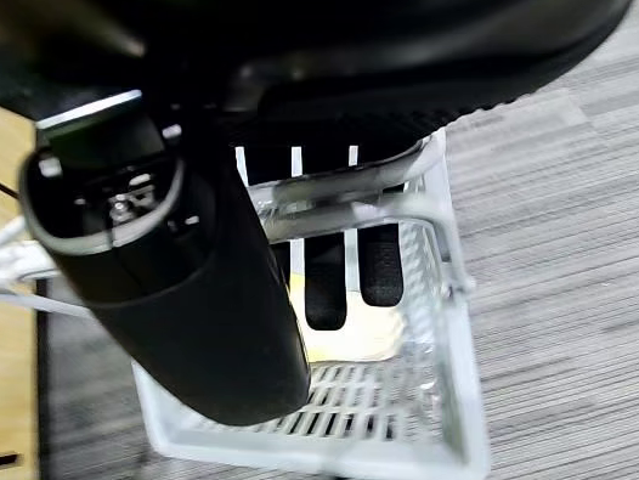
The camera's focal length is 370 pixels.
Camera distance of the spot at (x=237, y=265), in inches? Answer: 2.5in.
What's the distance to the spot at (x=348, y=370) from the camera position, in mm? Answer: 431mm.
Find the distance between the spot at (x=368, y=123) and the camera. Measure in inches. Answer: 2.6in.
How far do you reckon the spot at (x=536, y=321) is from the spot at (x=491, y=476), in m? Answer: 0.237m.
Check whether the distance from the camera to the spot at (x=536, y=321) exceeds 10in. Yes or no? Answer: Yes.
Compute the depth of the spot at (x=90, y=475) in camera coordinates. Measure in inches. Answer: 21.5in.
